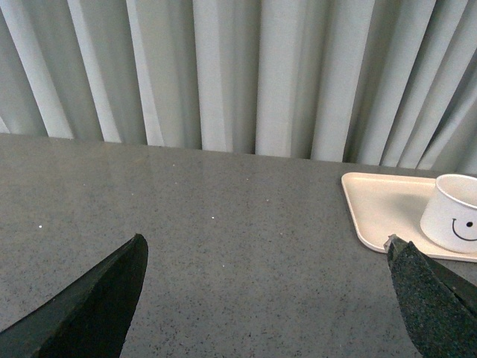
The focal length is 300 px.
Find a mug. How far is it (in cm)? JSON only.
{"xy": [454, 212], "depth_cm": 40.2}
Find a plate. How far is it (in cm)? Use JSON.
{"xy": [380, 206], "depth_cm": 52.6}
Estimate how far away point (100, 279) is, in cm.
7.5
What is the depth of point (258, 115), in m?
0.642
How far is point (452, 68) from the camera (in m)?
0.527
